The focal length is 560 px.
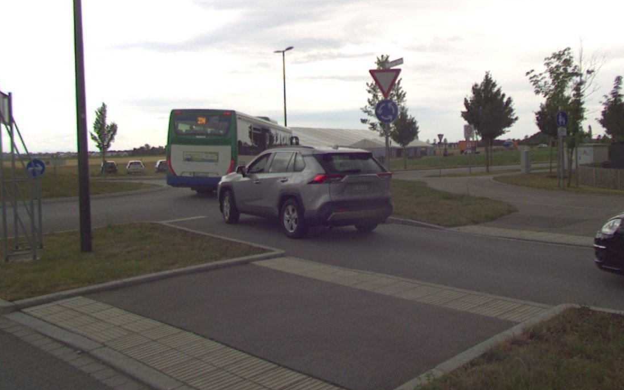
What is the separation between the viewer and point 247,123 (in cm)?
2123

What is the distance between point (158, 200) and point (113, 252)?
34.4 ft

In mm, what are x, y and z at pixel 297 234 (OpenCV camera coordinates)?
(-242, 665, 9852)

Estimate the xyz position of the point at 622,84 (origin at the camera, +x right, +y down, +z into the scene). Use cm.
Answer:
(2163, -749, 3843)

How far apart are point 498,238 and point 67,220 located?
378 inches

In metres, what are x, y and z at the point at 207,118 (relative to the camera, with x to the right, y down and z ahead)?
(-3.47, -2.48, 18.77)

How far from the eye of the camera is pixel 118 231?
1063 cm

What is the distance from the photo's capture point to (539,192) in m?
20.3

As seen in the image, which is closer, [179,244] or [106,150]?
[179,244]

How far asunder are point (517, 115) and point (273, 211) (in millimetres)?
31956

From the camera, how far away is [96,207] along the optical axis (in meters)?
16.3

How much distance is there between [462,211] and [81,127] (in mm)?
9423

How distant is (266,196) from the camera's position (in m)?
10.7

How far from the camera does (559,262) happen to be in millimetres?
7594

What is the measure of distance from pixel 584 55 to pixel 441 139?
545 inches

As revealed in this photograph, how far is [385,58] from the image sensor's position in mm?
22444

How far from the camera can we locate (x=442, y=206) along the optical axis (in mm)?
16347

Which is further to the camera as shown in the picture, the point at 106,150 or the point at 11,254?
the point at 106,150

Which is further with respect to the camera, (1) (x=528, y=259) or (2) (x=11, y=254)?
(2) (x=11, y=254)

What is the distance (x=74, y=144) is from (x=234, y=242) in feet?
9.19

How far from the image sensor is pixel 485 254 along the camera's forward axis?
833 cm

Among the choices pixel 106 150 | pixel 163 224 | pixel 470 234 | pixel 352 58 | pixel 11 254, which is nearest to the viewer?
pixel 11 254

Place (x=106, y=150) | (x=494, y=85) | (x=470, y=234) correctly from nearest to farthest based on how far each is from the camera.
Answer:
(x=470, y=234) → (x=494, y=85) → (x=106, y=150)
